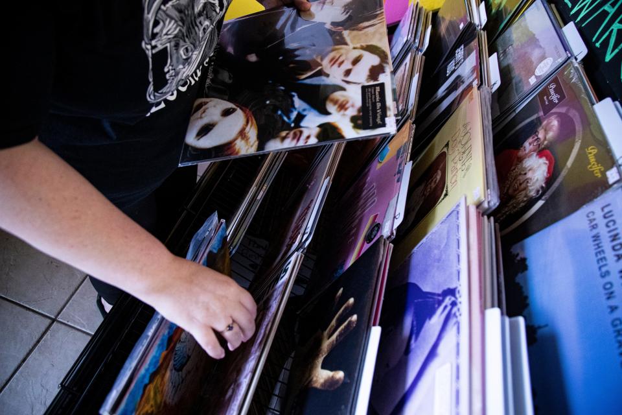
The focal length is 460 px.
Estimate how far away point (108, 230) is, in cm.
41.0
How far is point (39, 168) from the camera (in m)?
0.383
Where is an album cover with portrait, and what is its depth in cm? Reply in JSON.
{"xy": [446, 174], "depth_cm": 69.9}
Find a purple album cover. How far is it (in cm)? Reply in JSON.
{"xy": [368, 205], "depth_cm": 77.4}
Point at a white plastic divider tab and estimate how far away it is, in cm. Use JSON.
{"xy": [494, 72], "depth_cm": 77.6}
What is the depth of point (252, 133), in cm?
62.8
